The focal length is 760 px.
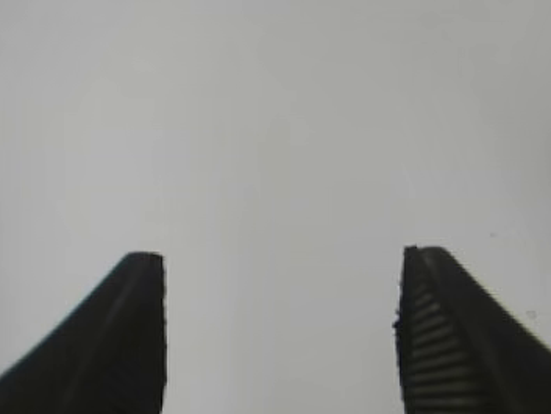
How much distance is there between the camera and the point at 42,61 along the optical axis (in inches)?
17.66

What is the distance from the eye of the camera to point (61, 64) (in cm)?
44.8

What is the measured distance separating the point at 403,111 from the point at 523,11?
0.378 feet

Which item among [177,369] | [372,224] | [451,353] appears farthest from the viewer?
[372,224]

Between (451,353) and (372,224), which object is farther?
(372,224)

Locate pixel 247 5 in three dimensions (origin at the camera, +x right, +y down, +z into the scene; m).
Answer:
(-0.018, -0.127, 0.475)

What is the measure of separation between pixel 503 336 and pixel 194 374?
0.910 ft

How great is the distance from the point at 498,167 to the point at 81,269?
0.223 metres

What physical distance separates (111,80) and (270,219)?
0.430 ft

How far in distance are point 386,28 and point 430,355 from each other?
1.267 ft

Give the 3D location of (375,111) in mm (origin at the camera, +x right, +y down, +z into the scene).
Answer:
(57, -54, 431)

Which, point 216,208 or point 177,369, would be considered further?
point 216,208

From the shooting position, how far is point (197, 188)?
40.4 centimetres

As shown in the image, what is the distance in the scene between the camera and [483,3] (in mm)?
476

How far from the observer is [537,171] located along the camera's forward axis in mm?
410

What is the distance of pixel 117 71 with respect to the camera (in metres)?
0.446

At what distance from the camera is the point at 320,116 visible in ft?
1.408

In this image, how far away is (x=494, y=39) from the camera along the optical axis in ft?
1.508

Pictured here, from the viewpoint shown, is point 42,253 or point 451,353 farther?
point 42,253

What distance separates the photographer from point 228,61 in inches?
17.71

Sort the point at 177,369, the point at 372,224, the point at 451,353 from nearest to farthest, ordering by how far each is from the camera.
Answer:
the point at 451,353, the point at 177,369, the point at 372,224

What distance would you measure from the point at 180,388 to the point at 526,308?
167 mm

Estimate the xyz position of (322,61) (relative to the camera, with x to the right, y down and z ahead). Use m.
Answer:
(0.028, -0.087, 0.451)
